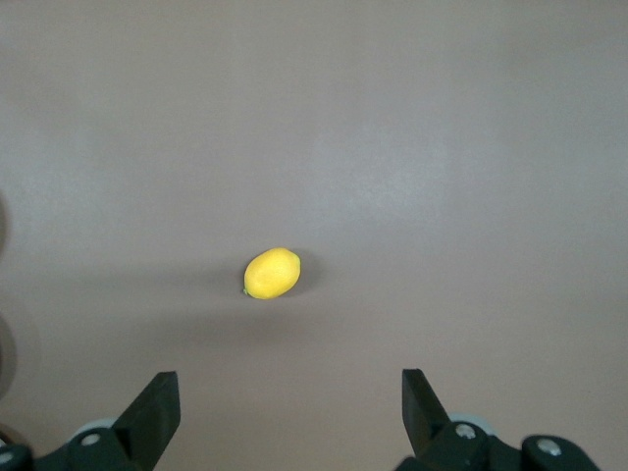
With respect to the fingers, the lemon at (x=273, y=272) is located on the left.
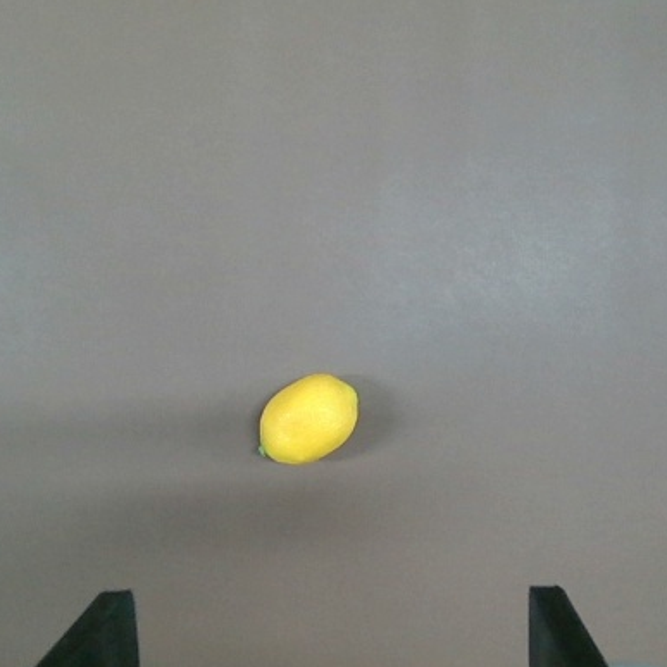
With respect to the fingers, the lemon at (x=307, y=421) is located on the left.
